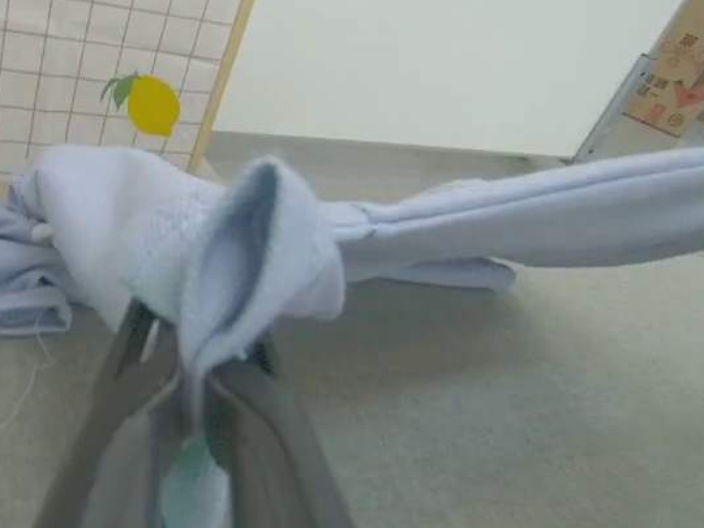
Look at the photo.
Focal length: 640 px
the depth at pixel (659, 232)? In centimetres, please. 34.9 centimetres
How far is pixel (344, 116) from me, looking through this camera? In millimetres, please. 1295 millimetres
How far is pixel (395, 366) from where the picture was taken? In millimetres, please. 333 millimetres
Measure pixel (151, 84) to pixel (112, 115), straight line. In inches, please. 2.7 inches
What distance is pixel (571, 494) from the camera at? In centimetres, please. 31.5 centimetres
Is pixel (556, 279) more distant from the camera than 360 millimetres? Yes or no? yes
